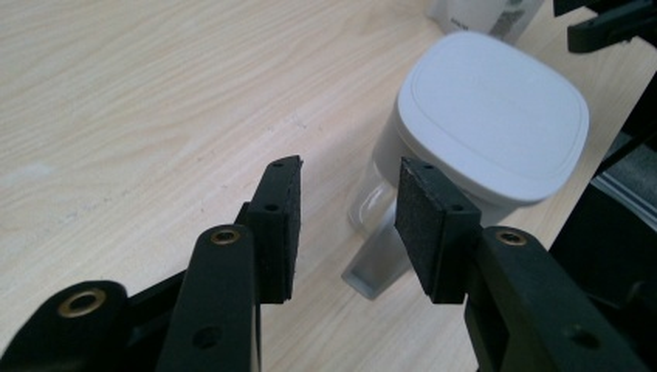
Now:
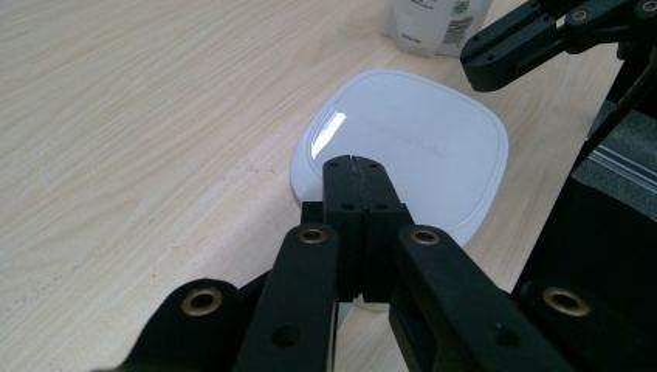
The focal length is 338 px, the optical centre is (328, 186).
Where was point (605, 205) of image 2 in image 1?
[615, 210]
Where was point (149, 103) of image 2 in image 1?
[200, 46]
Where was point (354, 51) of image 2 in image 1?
[401, 29]
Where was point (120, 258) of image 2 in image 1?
[169, 189]
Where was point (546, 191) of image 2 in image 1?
[573, 185]
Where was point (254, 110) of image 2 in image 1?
[304, 69]
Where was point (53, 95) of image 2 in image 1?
[103, 24]
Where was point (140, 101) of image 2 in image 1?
[190, 43]
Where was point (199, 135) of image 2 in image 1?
[248, 85]
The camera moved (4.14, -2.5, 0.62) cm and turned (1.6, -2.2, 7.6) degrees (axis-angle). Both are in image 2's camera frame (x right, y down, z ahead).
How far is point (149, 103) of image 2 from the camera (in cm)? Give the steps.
Same point in image 1: (200, 46)
Lens distortion: small
With the camera's turn undone = (200, 46) rotated by (-1.6, 2.2, -7.6) degrees = (200, 76)
Parallax in x = 200 - 149 = 51 px
Pixels from centre = 200 - 328 = -128 px
Depth = (focal length * move right - pixels from centre * move ahead) / parallax = (338 * 4.14 - (-128) * 0.62) / 51 = (1399.32 - (-79.36)) / 51 = 1478.68 / 51 = 29.0 cm
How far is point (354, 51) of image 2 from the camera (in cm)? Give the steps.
Same point in image 1: (401, 29)
Lens distortion: small
With the camera's turn undone = (401, 29) rotated by (-1.6, 2.2, -7.6) degrees = (393, 30)
Parallax in x = 393 - 354 = 39 px
Pixels from centre = 393 - 328 = 65 px
Depth = (focal length * move right - pixels from centre * move ahead) / parallax = (338 * 4.14 - 65 * 0.62) / 39 = (1399.32 - 40.3) / 39 = 1359.02 / 39 = 34.8 cm
